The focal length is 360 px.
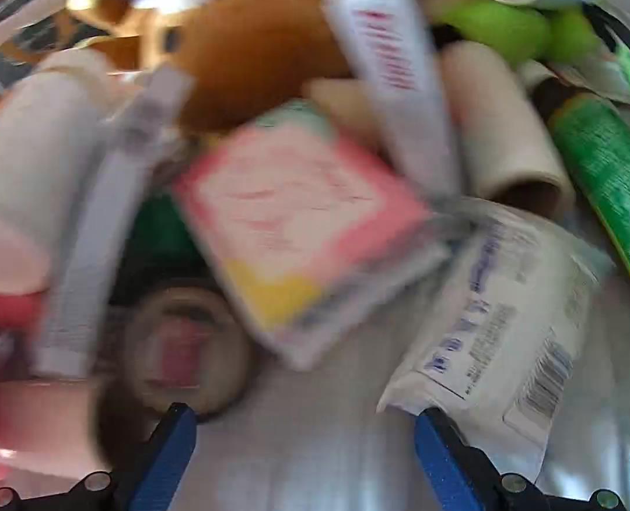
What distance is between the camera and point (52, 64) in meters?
0.109

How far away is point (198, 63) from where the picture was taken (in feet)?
0.475

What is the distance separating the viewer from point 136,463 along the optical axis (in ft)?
0.228

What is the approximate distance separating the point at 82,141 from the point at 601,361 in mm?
219

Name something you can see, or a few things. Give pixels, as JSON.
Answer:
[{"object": "white barcoded packet", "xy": [495, 330]}]

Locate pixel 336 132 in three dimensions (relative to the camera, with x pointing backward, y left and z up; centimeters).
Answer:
(-13.0, -0.8, 4.7)

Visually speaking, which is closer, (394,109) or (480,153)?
(394,109)

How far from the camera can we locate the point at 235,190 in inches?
4.92

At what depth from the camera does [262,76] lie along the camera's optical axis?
155 mm

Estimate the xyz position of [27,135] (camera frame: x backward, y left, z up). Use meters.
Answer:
(-0.086, 0.093, 0.045)

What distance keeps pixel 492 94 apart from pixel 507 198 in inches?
1.98

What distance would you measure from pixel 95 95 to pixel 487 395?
0.182 meters

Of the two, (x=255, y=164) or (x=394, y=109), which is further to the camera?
(x=255, y=164)

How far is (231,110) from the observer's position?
16.4 centimetres

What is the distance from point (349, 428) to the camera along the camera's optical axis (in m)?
0.113

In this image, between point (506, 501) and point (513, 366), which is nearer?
point (506, 501)

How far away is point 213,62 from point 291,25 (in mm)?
40

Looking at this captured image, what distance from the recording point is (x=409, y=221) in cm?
11.4
